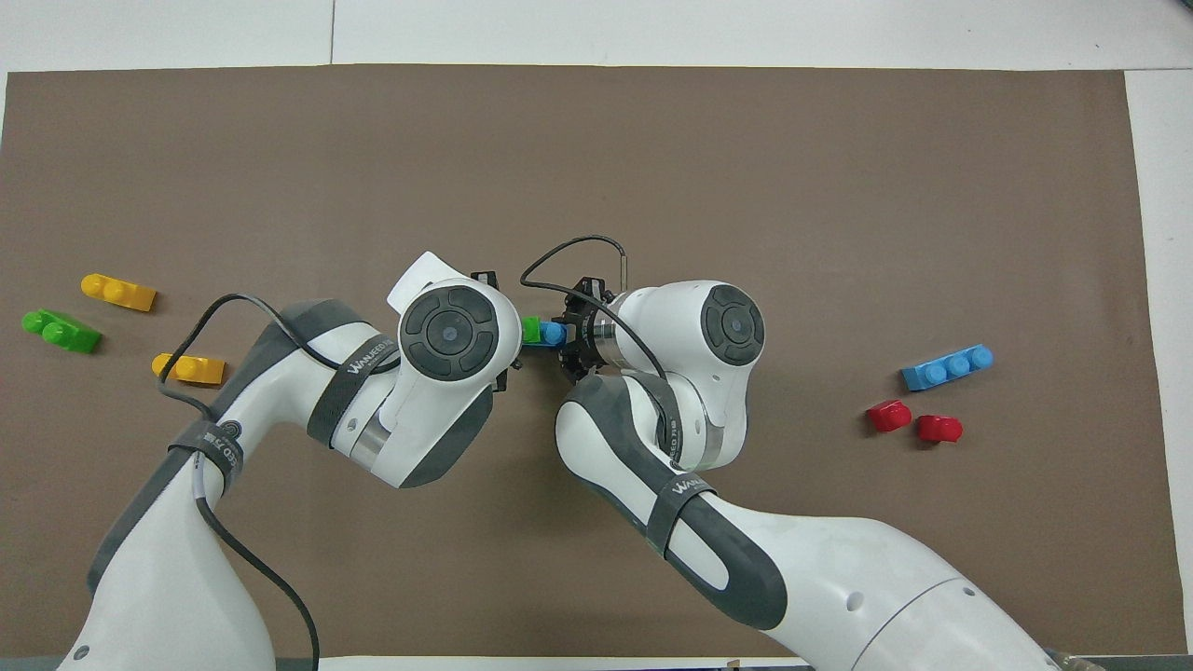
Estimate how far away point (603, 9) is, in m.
0.916
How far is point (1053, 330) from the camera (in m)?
0.851
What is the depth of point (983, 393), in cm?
84.7
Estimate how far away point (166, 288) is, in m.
0.865
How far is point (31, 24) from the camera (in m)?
0.920
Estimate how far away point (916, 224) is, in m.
0.877
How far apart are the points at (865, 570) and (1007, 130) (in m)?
0.768
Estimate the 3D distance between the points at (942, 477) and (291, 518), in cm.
84.8
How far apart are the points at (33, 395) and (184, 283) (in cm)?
24.1
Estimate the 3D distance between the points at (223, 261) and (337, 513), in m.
0.379
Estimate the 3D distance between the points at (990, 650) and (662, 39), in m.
0.828
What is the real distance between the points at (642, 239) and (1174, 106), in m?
0.764
